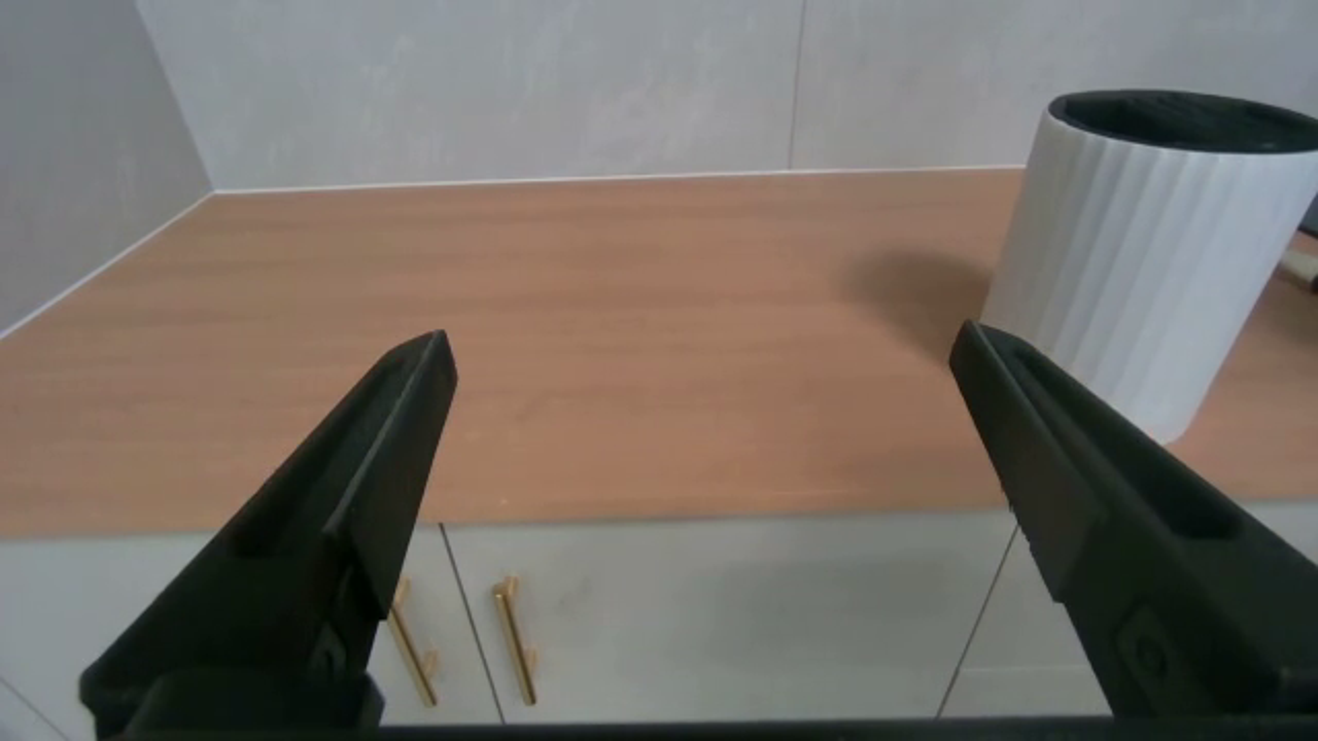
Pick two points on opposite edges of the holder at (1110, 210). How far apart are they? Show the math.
Real size: about 15.0 cm
Opposite edges: (1028, 166), (1261, 293)
Size in pixels = sqrt((1261 - 1028)^2 + (293 - 166)^2) = 265 px
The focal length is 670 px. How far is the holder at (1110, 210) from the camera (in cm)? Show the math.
Distance = focal length * real size / size in pixels = 670 * 15.0 / 265 = 37.9 cm
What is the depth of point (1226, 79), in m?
0.876
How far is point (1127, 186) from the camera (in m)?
0.369
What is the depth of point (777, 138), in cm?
88.1
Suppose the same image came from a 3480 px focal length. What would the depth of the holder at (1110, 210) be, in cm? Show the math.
Distance = focal length * real size / size in pixels = 3480 * 15.0 / 265 = 197.0 cm
